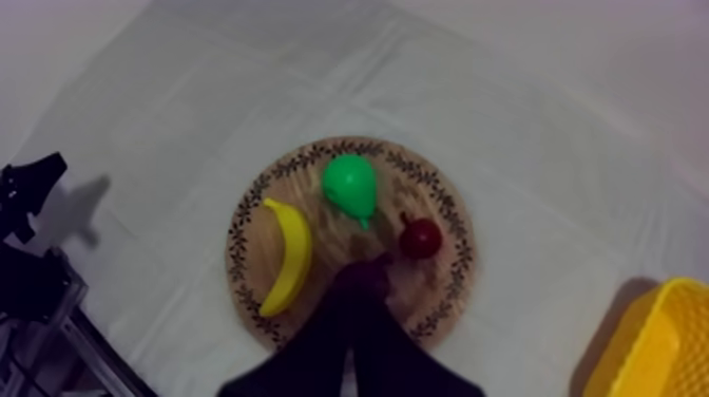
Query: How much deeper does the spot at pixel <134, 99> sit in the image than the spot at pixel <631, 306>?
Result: 14.9 cm
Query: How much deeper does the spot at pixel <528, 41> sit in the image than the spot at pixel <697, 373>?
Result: 15.9 cm
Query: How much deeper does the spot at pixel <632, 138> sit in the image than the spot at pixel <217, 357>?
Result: 8.4 cm
